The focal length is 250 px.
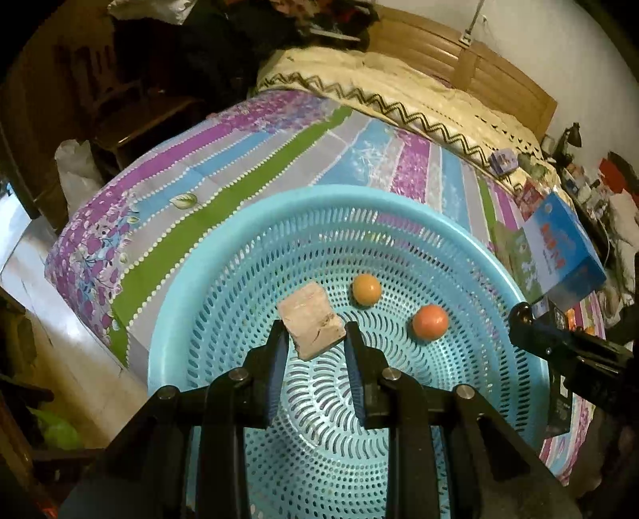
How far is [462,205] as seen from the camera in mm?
470

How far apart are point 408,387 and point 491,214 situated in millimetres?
599

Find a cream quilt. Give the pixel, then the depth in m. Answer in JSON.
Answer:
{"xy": [399, 92], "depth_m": 0.669}

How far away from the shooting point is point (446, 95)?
0.896m

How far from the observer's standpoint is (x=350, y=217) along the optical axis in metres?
0.252

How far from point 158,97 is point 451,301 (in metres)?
1.246

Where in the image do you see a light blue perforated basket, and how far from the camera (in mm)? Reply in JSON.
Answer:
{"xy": [224, 256], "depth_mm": 168}

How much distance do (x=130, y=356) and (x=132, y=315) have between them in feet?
0.163

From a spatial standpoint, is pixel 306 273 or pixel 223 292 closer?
pixel 223 292

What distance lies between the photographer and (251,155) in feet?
1.341

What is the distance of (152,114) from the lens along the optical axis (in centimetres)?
62.3

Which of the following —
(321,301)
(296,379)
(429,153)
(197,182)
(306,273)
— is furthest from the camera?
(429,153)

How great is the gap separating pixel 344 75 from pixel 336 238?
0.741 m

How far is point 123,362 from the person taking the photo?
0.676 feet

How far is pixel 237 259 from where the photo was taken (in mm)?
184

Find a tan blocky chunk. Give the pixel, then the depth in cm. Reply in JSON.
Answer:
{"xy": [312, 325], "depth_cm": 11.1}

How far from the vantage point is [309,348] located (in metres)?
0.110

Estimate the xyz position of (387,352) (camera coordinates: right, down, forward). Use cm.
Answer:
(7.7, 9.6, 25.6)

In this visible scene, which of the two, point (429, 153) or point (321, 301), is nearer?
point (321, 301)

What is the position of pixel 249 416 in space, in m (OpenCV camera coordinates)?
(-0.021, 0.045, 0.063)
